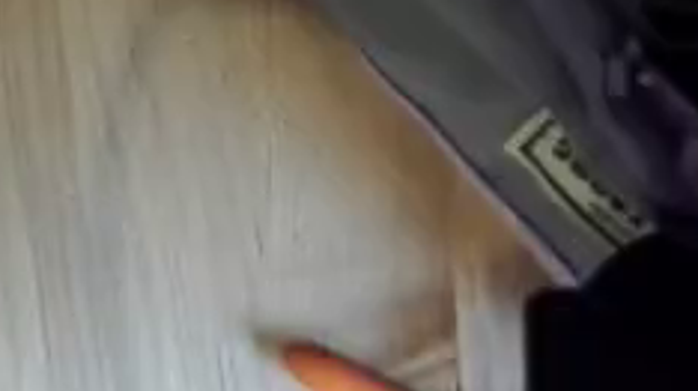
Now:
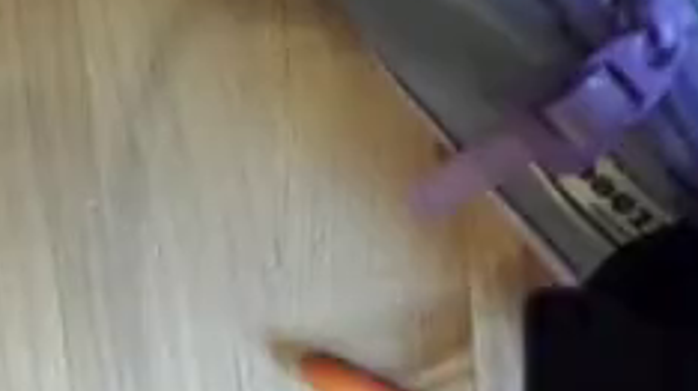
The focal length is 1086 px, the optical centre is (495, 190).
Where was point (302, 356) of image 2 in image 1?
[285, 346]
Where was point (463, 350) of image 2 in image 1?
[447, 339]
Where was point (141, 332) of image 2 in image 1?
[121, 322]
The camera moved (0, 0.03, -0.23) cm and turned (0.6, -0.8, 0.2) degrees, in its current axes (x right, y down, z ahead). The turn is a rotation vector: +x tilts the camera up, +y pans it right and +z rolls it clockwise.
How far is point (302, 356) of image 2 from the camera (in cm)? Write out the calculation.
Same point in image 1: (285, 346)
Lens distortion: small
Corrected for the turn = (285, 346) rotated by (-0.6, 0.8, -0.2) degrees = (301, 358)
Shift in y = 358 - 356 = 2 px, too small to triangulate
Estimated depth ≈ 27.6 cm
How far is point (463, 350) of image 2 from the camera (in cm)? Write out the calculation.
Same point in image 1: (447, 339)
Lens distortion: small
Corrected for the turn = (447, 339) rotated by (-0.6, 0.8, -0.2) degrees = (463, 351)
Shift in y = 351 - 350 = 1 px, too small to triangulate
Estimated depth ≈ 27.2 cm
